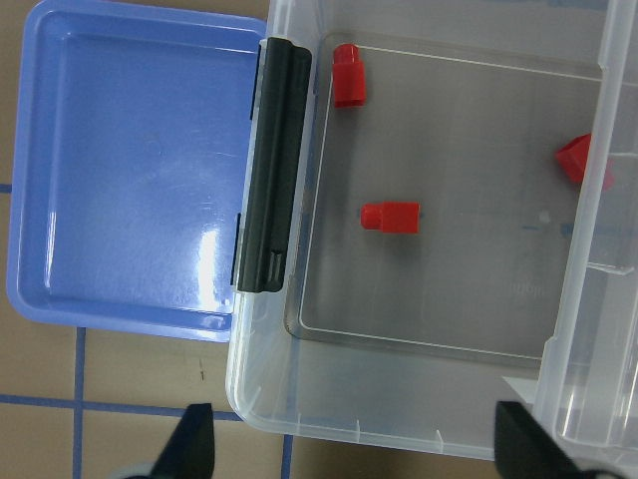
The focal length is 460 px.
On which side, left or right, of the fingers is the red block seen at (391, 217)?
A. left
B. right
B
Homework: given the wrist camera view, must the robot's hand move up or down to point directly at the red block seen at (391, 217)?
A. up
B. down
A
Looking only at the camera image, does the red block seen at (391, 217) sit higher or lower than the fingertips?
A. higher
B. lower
A
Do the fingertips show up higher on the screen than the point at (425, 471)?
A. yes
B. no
A
